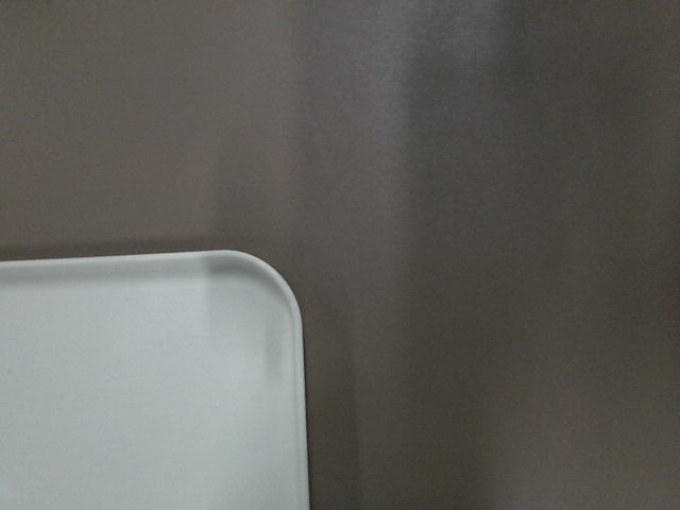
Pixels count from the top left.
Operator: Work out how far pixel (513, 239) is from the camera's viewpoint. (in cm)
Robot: 21.5
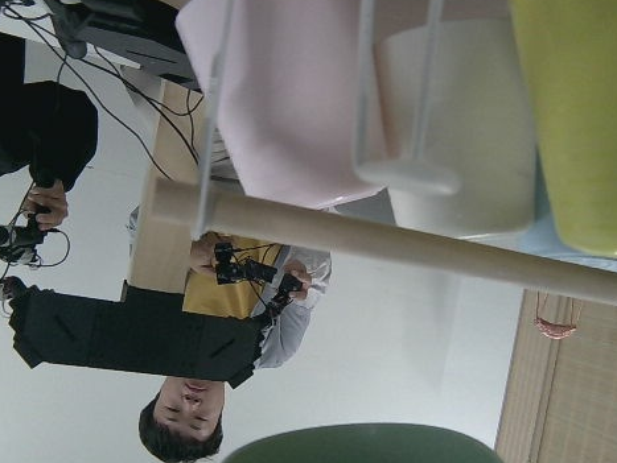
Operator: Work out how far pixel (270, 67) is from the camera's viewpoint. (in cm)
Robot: 27.0
